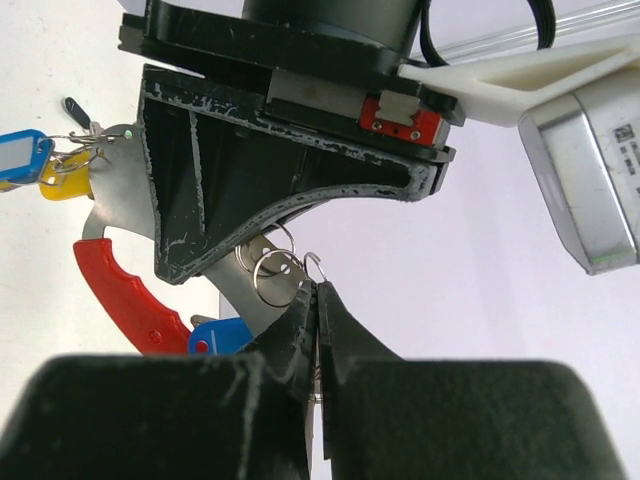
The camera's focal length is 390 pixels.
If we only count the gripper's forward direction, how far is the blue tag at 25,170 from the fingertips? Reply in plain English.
For the fingertips to be even with the blue tag at 25,170, the arm must advance 0.062 m.
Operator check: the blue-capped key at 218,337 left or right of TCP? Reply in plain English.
In the photo, the blue-capped key at 218,337 is found to the left of the gripper.
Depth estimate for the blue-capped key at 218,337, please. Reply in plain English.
Looking through the camera, the blue-capped key at 218,337 is about 0.171 m away.
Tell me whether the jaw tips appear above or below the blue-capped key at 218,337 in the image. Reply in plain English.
In the image, the jaw tips are above the blue-capped key at 218,337.
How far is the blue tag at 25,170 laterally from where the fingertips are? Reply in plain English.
With respect to the gripper tips, the lateral displacement of the blue tag at 25,170 is 0.140 m left.
